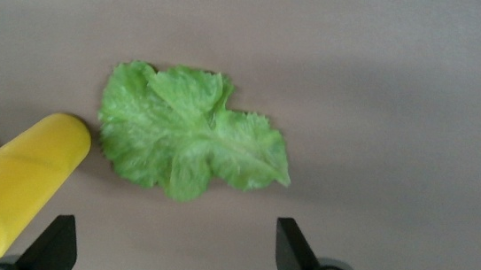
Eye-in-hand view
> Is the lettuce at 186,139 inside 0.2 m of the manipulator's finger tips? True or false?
True
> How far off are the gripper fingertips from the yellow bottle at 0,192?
Approx. 9.4 cm
